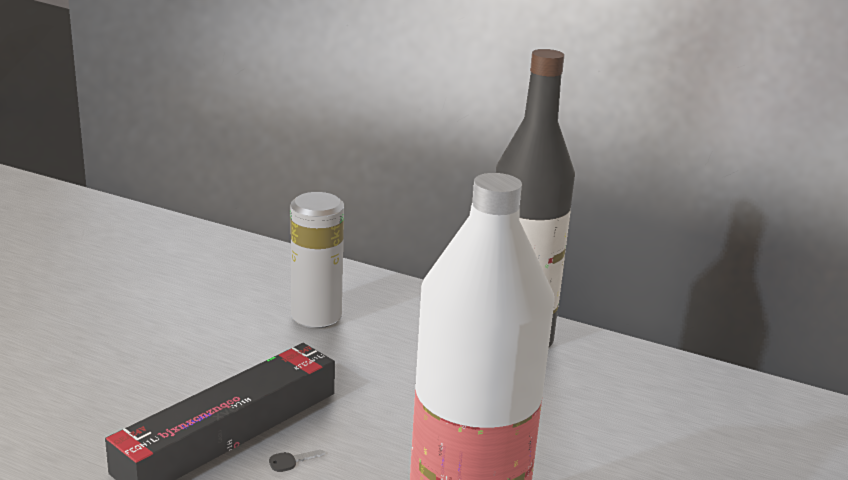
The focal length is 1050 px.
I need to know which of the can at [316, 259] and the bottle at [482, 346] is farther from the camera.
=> the can
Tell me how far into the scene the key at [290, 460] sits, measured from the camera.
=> 88.6 centimetres
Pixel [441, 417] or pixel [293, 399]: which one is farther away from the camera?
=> pixel [293, 399]
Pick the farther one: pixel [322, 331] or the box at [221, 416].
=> pixel [322, 331]
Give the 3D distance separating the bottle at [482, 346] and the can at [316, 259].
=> 41.2 centimetres
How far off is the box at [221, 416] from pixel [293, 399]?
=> 8.0 centimetres
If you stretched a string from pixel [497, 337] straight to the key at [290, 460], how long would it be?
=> 30.4 centimetres
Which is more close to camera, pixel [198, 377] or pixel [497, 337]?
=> pixel [497, 337]
